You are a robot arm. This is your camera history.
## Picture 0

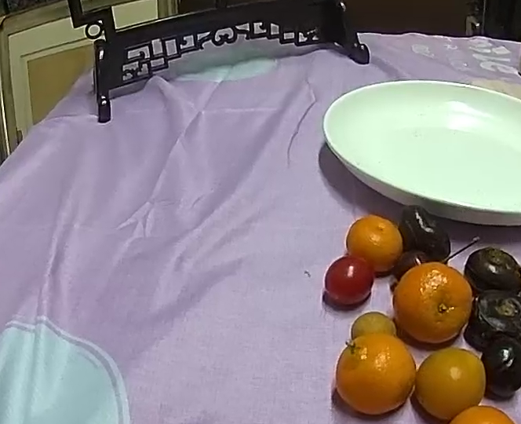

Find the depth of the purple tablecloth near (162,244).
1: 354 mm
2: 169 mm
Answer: 1: 354 mm
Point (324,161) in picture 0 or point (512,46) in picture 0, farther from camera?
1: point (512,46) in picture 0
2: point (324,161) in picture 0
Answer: 1: point (512,46) in picture 0
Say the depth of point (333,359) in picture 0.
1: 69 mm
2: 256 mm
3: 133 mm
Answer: 2: 256 mm
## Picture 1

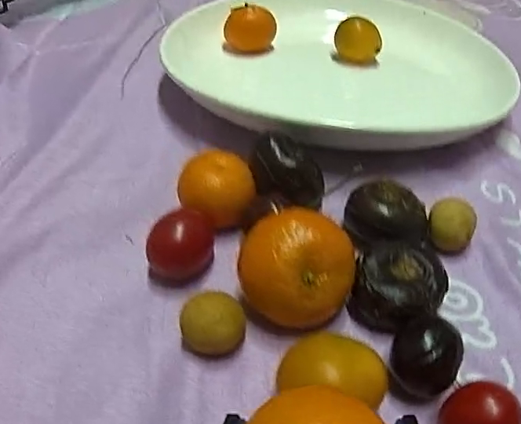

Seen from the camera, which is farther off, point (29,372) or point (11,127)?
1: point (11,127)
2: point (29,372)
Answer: 1: point (11,127)
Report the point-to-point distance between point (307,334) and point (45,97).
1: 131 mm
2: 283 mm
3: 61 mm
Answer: 2: 283 mm
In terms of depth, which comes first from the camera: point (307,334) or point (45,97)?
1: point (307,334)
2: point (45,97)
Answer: 1: point (307,334)
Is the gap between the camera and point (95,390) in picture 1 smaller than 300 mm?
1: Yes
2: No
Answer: 1: Yes
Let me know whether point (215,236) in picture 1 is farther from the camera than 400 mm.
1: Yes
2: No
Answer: 2: No
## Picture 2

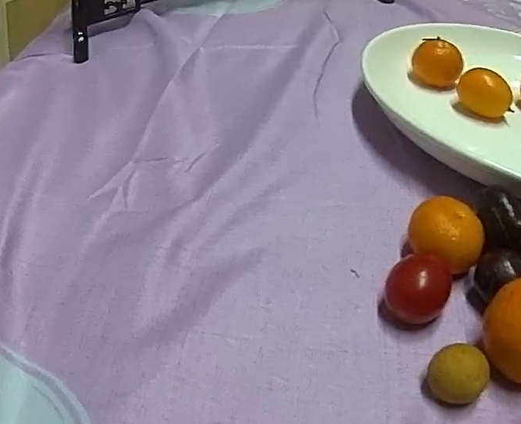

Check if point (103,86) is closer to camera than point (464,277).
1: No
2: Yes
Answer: 1: No
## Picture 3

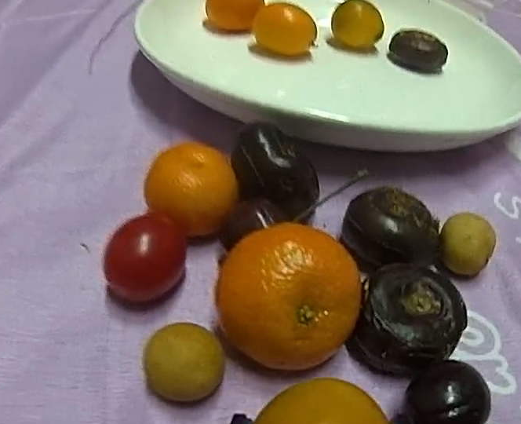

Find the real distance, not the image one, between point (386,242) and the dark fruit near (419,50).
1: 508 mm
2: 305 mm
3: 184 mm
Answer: 3: 184 mm
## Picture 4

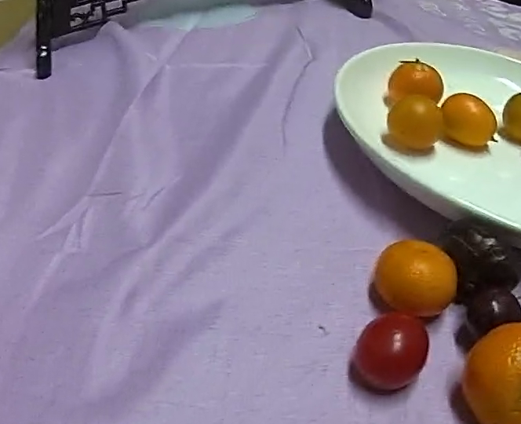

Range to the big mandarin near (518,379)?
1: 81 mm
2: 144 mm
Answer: 2: 144 mm
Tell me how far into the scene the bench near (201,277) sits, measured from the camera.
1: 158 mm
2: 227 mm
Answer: 2: 227 mm
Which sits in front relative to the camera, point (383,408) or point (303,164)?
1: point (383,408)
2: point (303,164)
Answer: 1: point (383,408)
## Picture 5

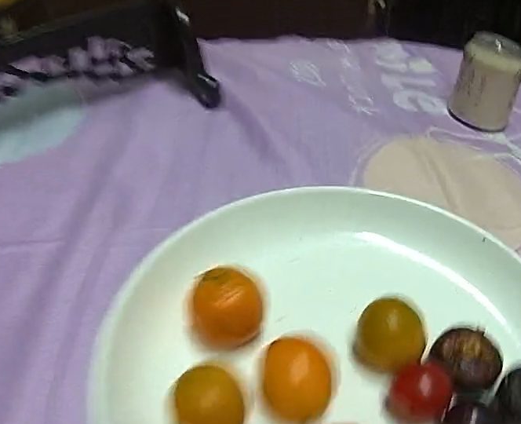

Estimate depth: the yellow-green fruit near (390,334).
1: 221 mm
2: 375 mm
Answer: 1: 221 mm
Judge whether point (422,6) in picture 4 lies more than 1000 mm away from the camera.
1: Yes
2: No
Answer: 2: No
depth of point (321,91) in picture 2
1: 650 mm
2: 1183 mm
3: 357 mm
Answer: 3: 357 mm
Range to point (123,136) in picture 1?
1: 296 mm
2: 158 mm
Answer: 1: 296 mm
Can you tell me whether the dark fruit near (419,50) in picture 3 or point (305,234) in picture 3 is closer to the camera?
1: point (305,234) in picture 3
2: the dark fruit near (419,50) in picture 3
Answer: 1: point (305,234) in picture 3
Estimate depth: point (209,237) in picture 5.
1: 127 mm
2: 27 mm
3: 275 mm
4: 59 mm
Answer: 3: 275 mm
